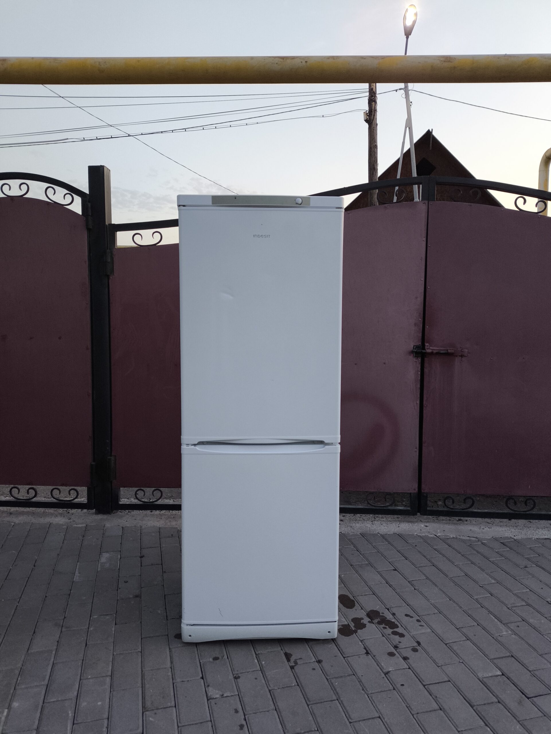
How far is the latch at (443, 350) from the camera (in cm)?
322.0
